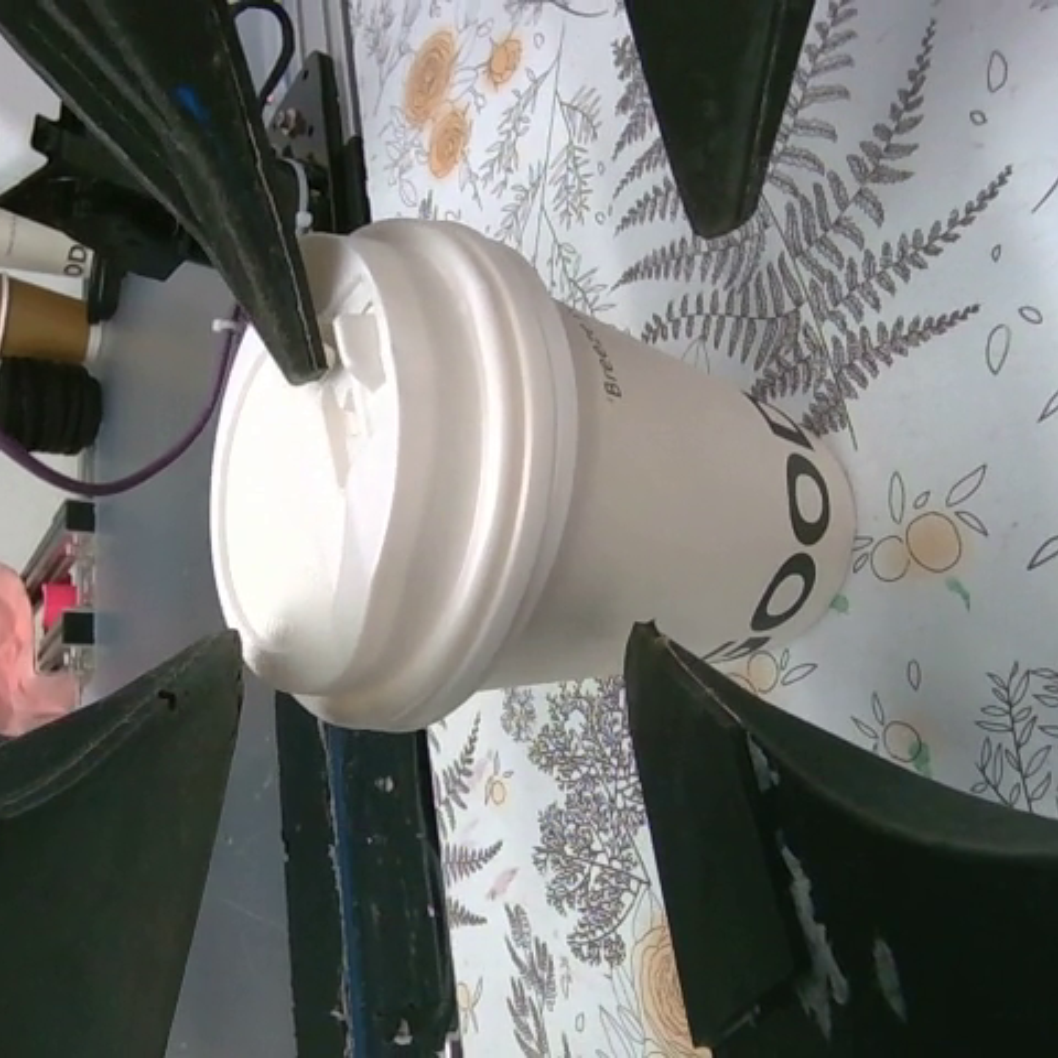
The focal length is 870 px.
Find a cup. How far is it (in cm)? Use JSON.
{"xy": [508, 483], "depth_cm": 12.3}
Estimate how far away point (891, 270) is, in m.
0.20
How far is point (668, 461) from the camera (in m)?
0.15
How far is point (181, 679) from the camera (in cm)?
11.7
